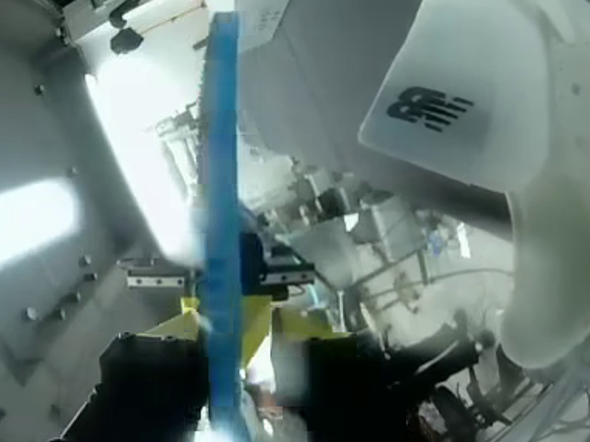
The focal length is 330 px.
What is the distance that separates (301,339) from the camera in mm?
90

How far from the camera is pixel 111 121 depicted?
403.3 cm

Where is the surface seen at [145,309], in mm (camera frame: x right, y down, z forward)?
(-2060, 1308, 4171)

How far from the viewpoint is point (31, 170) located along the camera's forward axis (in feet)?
8.300

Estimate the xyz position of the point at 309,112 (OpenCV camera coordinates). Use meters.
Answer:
(0.037, -0.245, 0.711)

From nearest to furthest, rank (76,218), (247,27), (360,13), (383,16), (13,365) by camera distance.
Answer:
(383,16), (360,13), (247,27), (13,365), (76,218)

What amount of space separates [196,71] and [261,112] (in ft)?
11.308

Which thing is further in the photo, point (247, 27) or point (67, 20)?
point (67, 20)

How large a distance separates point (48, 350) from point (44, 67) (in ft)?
11.858

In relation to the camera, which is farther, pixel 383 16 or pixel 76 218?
pixel 76 218

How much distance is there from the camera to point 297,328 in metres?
0.096

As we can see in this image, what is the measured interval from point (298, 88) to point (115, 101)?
14.567 feet

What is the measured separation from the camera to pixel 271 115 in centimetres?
120.6

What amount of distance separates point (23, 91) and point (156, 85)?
195.7 cm

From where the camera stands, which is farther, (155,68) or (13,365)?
(155,68)

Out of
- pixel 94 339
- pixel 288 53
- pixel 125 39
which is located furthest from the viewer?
pixel 125 39

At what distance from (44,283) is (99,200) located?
2.099 metres

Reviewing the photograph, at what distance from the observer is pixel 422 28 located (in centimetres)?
8.9

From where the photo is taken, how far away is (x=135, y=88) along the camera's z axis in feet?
13.192

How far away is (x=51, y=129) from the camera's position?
3096 mm

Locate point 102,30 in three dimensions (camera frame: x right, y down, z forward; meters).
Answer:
(-2.817, -2.844, 3.646)

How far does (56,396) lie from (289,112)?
8.411 ft

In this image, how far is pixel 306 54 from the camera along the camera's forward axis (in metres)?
0.541
